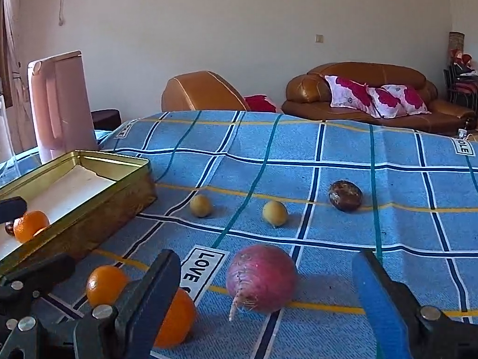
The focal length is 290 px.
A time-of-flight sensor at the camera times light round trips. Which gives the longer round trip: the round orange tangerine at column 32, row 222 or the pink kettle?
the pink kettle

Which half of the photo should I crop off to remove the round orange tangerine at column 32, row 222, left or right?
left

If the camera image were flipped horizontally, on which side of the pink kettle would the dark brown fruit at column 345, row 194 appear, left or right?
left

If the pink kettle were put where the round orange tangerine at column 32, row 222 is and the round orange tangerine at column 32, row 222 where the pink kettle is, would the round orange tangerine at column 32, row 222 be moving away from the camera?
yes

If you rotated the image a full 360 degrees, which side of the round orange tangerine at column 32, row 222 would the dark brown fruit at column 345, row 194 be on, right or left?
right

